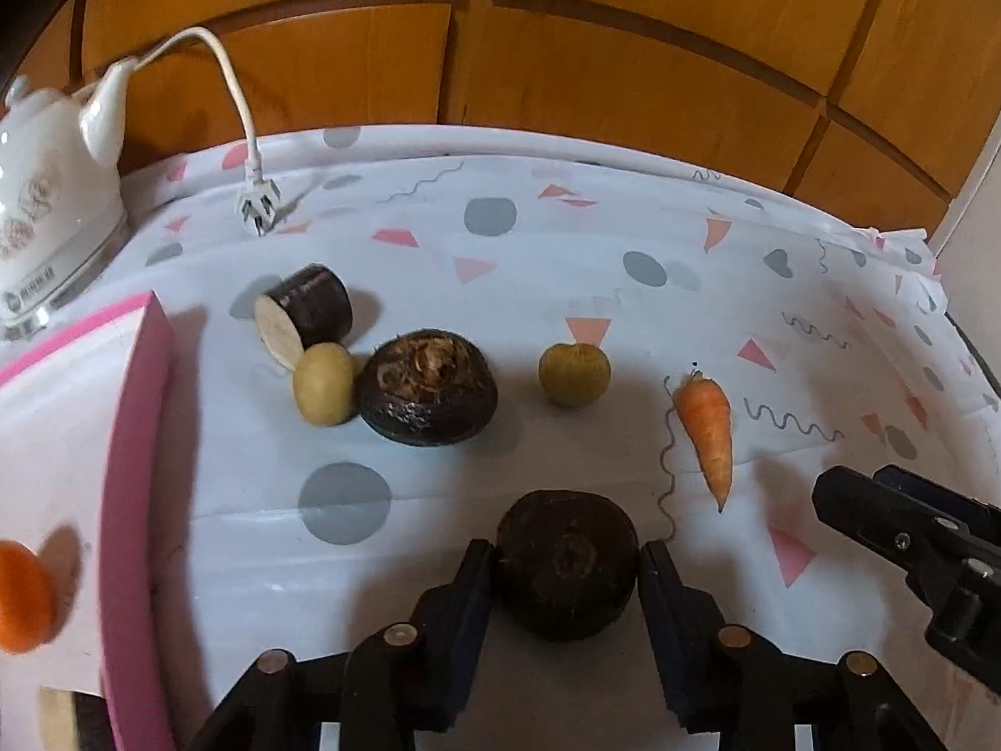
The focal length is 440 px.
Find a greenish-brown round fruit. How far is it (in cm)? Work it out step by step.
Location: (574, 375)
Endpoints: (541, 386), (609, 359)
Apparent size = √((609 - 541)² + (386 - 359)²) = 73 px
Actual size ≈ 2.8 cm
Distance = focal length · actual size / apparent size = 440 · 2.8 / 73 = 16.9 cm
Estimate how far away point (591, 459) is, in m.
0.163
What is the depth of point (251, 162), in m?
0.178
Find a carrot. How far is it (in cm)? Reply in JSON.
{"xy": [706, 432], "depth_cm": 17.4}
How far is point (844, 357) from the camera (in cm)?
27.0
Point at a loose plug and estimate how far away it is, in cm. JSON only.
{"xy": [257, 211], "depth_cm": 20.2}
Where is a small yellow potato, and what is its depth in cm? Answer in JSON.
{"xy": [325, 383], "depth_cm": 12.8}
